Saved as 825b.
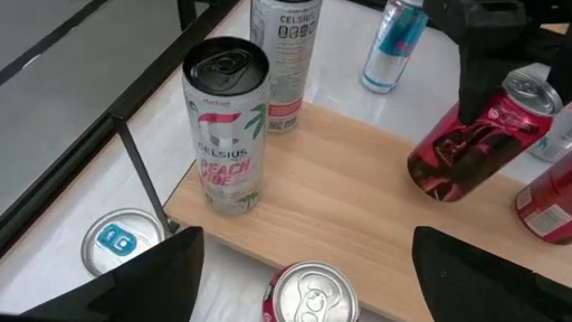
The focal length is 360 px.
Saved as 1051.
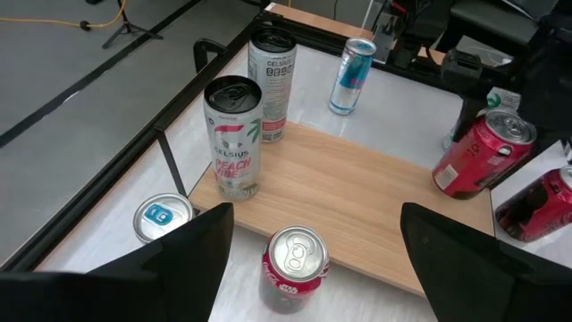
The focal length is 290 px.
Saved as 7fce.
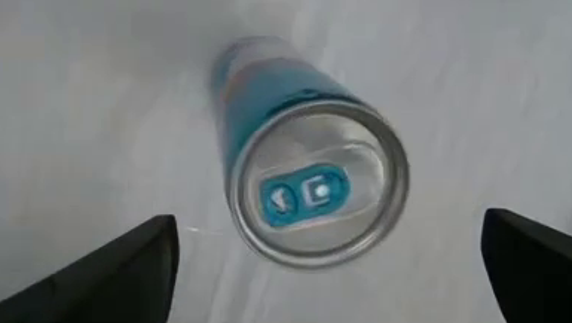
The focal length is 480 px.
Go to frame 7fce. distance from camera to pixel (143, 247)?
3.4in.
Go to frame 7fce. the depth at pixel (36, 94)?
9.4in.
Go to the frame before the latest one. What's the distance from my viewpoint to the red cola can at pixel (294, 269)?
10.1in.
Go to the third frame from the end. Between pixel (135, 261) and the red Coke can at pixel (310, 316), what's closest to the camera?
Pixel (135, 261).
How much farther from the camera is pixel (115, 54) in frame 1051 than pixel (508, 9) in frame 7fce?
66.0in.
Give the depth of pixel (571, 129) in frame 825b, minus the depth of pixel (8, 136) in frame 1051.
-39.6in.
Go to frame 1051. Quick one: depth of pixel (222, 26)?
91.5in.
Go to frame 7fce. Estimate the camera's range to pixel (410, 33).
10.4in.
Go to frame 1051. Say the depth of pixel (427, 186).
16.9in.
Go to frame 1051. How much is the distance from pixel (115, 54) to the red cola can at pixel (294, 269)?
87.6in.
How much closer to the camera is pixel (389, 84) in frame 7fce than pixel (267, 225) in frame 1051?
3.5in.
